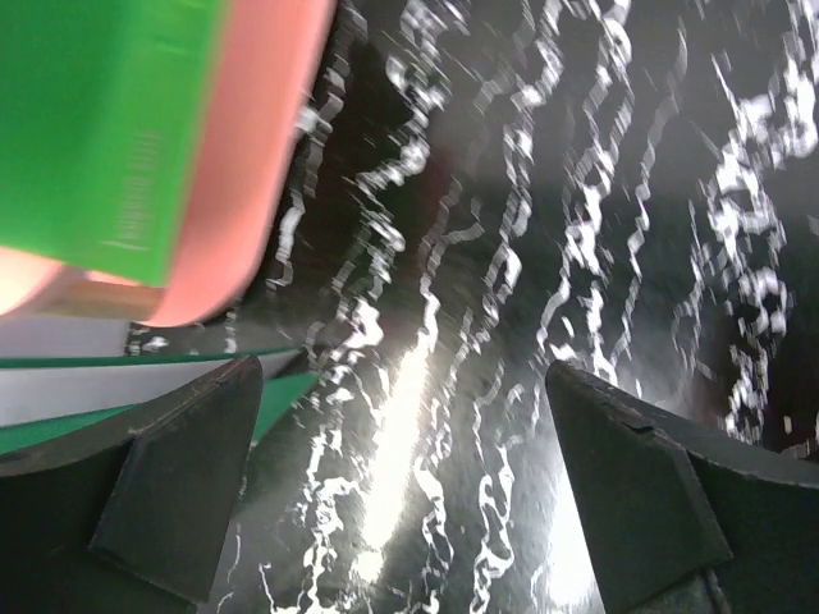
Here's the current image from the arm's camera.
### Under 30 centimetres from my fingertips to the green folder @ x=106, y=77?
yes

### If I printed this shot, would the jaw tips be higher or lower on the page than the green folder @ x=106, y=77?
lower

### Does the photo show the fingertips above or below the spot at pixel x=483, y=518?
above

